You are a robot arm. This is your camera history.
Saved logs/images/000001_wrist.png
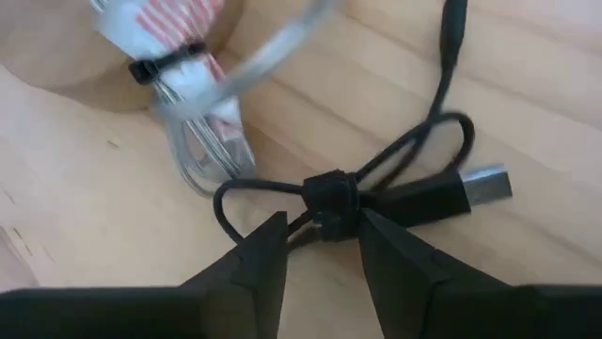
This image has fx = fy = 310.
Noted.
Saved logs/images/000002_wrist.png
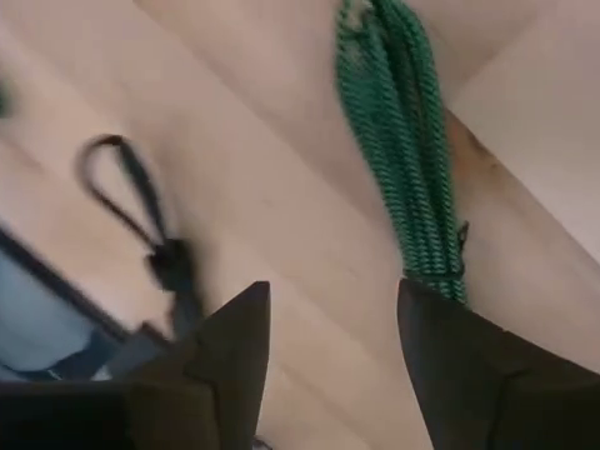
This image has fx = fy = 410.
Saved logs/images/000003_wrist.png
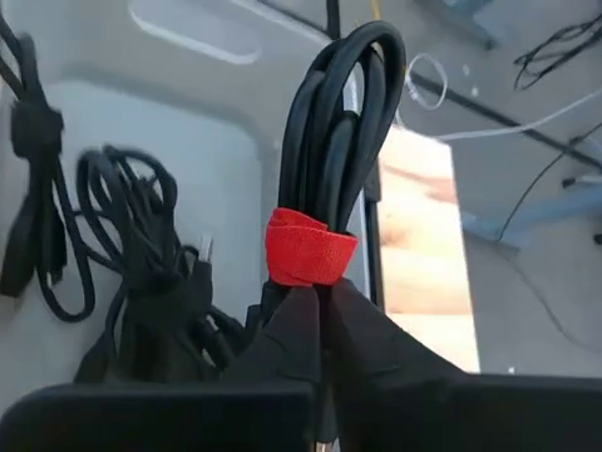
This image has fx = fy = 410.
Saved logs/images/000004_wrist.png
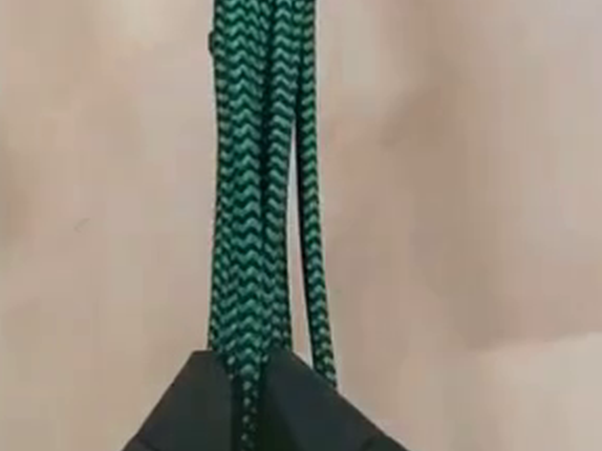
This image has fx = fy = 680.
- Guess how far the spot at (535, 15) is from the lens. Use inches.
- 8.9 inches.
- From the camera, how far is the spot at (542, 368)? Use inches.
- 8.1 inches.
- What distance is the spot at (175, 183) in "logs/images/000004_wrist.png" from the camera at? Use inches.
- 8.0 inches.
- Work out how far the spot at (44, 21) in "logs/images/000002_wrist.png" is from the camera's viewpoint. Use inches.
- 5.9 inches.
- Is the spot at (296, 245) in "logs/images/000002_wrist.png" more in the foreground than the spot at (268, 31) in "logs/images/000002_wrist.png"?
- No.
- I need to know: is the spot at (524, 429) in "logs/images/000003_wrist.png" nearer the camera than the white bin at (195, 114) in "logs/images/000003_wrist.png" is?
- Yes.
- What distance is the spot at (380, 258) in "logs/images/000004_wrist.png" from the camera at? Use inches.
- 8.1 inches.
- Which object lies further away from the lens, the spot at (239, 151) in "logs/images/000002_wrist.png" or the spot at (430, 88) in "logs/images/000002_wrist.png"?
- The spot at (239, 151) in "logs/images/000002_wrist.png".
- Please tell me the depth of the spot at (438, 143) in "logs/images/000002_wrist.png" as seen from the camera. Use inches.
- 4.4 inches.
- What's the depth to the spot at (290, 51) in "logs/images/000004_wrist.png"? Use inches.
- 4.2 inches.
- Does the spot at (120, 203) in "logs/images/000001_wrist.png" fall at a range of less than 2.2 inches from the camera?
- No.
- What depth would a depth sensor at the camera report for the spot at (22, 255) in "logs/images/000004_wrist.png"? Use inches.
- 7.6 inches.
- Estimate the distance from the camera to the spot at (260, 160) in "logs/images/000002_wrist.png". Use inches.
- 5.8 inches.
